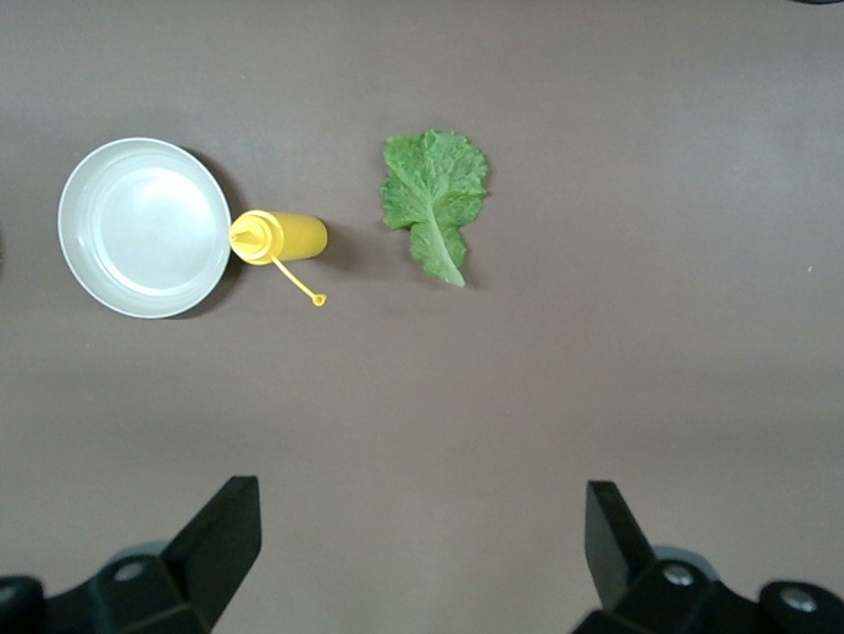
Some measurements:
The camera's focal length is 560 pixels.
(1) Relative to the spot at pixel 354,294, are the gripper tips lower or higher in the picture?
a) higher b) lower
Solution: b
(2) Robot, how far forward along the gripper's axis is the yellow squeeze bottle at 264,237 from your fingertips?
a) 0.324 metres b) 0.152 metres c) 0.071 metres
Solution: a
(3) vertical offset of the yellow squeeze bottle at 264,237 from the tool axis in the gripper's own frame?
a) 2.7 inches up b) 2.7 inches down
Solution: a
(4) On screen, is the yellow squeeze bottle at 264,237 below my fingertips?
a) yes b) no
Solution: b
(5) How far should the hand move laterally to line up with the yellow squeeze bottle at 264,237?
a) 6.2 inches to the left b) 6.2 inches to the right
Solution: a
